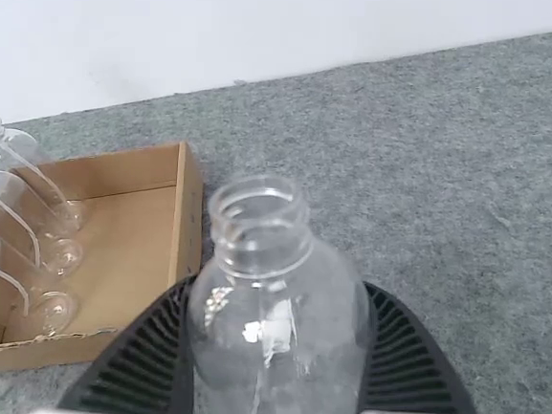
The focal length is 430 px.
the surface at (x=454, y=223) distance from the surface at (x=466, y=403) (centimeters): 28.7
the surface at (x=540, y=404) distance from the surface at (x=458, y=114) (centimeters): 27.4
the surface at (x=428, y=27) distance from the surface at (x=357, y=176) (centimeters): 18.8
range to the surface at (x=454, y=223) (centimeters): 34.7
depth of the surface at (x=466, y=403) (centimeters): 8.2
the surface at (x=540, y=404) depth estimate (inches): 10.0
